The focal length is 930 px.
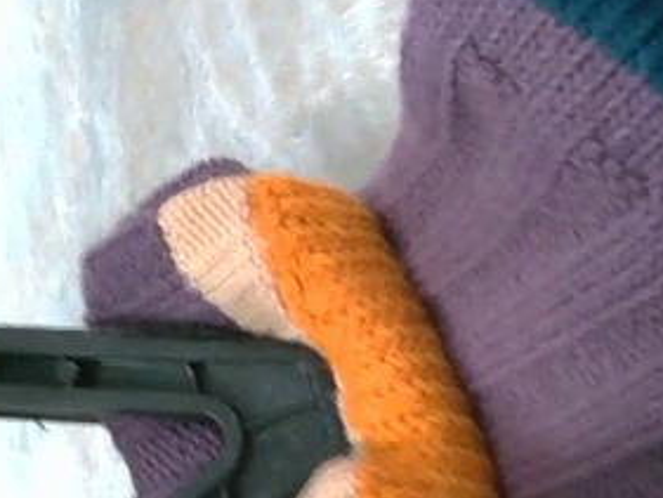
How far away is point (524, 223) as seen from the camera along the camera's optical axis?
8.8cm

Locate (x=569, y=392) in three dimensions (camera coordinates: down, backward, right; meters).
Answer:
(0.014, -0.086, 0.023)

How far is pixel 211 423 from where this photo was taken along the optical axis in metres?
0.110

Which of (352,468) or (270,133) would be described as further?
(270,133)

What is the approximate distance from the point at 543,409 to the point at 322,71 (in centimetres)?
7.4

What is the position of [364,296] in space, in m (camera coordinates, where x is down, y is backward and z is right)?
(0.005, -0.101, 0.004)

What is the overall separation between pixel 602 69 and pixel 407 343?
37 millimetres

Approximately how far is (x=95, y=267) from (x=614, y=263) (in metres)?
0.067

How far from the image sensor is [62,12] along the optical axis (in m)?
0.262

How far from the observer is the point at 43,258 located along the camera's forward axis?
0.285 m

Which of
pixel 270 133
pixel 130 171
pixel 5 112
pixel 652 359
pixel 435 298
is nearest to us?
pixel 652 359

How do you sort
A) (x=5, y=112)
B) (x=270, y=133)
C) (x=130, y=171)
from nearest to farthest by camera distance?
1. (x=270, y=133)
2. (x=130, y=171)
3. (x=5, y=112)

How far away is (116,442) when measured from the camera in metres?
0.116

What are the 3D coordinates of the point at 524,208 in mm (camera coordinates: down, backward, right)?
(-4, -87, 18)

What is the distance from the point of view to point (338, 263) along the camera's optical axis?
103 mm

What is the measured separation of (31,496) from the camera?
304 mm

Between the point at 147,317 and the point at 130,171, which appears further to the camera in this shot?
the point at 130,171

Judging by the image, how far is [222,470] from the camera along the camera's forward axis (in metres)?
0.105

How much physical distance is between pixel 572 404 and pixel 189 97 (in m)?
0.122

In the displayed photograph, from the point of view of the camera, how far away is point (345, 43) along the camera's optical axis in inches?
5.48

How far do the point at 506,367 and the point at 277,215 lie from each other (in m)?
0.031

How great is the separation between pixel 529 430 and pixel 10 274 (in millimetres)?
263

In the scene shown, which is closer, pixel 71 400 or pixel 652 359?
pixel 652 359
